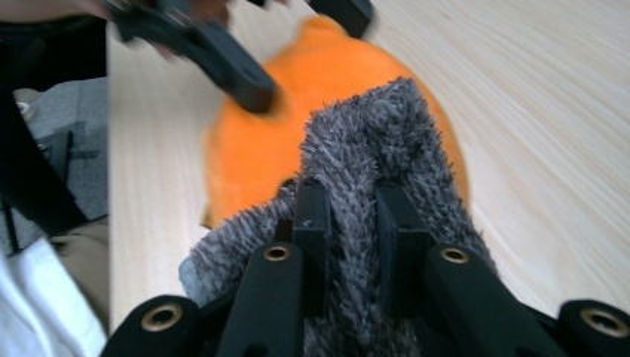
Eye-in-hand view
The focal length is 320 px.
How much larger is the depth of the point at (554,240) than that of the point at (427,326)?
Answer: 11.9 centimeters
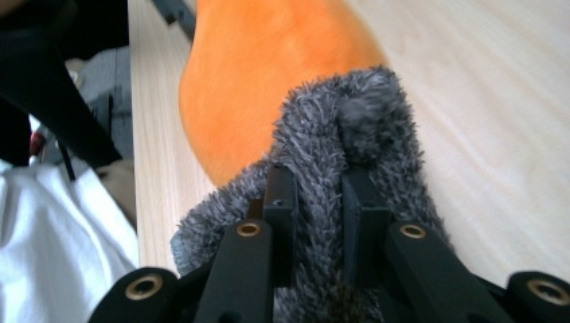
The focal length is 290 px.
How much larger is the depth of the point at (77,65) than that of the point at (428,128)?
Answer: 137.6 centimeters
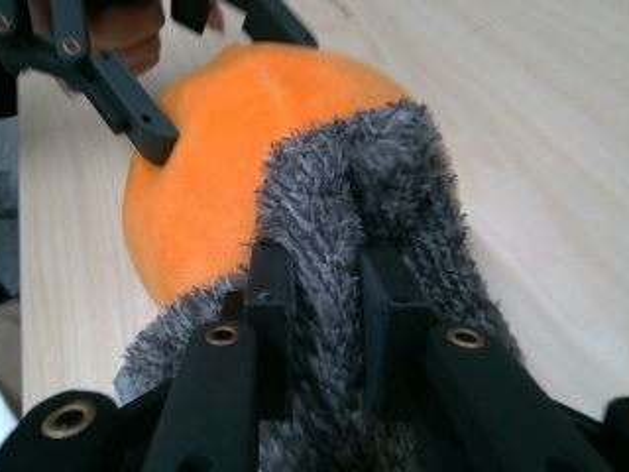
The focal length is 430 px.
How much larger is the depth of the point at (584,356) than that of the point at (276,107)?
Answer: 5.7 centimeters
